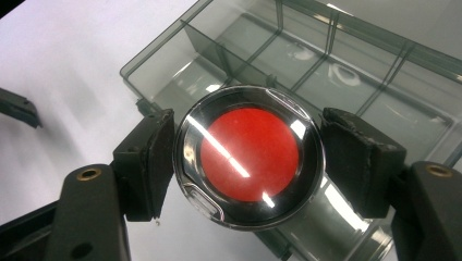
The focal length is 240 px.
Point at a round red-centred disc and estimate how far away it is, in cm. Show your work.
Location: (248, 150)
Edges: (201, 154), (298, 154)
Apparent span = 298 − 201 = 97 px
True span ≈ 3.4 cm
Distance = focal length × true span / apparent span = 240 × 3.4 / 97 = 8.4 cm
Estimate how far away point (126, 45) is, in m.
0.257
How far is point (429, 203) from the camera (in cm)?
5.3
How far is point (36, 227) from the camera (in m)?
0.060
